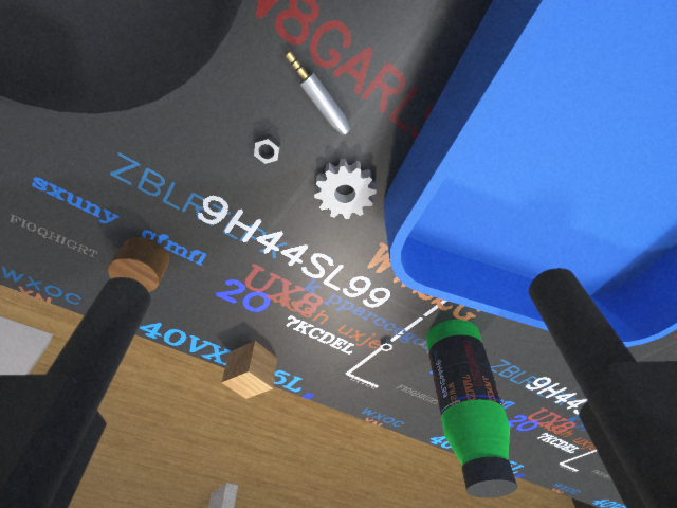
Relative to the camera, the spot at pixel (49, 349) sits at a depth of 175.0 centimeters.
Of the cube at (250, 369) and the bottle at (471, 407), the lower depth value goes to the bottle.
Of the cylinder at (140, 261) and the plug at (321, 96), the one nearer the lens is the plug.
